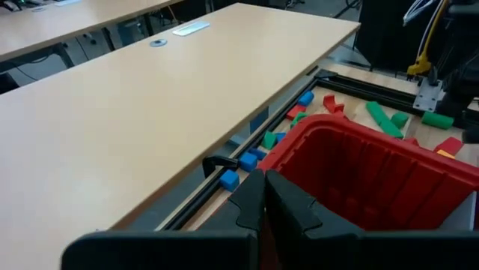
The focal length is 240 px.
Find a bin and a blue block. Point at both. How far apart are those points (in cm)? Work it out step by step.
Bin: pixel (390, 184), depth ≈ 34.7 cm
Blue block: pixel (230, 177), depth ≈ 51.7 cm
Offset across the image ≈ 23.9 cm
Depth offset = 51.7 − 34.7 = 17.0 cm
Straight-line distance = √(offset across the image² + depth offset²) = √(23.9² + 17.0²) = 29.3 cm
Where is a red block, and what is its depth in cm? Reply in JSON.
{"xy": [451, 145], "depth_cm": 55.3}
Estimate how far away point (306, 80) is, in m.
0.797
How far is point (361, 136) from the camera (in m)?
0.341
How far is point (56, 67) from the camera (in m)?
2.306
